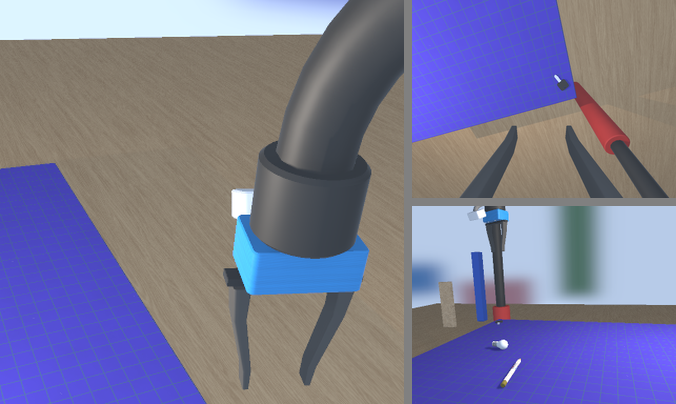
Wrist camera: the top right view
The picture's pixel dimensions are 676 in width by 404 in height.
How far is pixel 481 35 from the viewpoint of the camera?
12.79 inches

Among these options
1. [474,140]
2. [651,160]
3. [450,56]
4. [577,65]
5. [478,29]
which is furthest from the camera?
[651,160]

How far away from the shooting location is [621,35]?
2.908 feet

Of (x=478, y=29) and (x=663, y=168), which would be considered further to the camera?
(x=663, y=168)

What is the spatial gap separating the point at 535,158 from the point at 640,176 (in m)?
1.12

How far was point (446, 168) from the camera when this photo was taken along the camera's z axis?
135.6 cm

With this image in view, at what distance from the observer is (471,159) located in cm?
131.2

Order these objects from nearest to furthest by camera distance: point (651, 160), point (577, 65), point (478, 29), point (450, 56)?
point (478, 29) → point (450, 56) → point (577, 65) → point (651, 160)

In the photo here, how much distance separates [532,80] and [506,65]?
3.26 inches

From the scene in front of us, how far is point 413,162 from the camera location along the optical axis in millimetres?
1315

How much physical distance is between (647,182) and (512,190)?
1617 mm

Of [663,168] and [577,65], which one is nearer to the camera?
[577,65]

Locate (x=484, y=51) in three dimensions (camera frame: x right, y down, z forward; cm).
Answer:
(-15.5, -12.4, 34.0)

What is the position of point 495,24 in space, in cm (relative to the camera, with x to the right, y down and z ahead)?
(-11.6, -18.1, 31.6)

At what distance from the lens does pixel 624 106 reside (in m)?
1.11

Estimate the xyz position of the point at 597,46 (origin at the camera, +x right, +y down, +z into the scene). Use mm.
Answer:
(375, -364, 911)

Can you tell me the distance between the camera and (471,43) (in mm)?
333

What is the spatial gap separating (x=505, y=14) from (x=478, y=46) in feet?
0.34

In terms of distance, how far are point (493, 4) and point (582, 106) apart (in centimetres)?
57.2

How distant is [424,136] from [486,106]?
25.6 centimetres

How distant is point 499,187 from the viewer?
4.903ft

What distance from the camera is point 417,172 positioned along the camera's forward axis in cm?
136.9

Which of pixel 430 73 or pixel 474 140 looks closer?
pixel 430 73
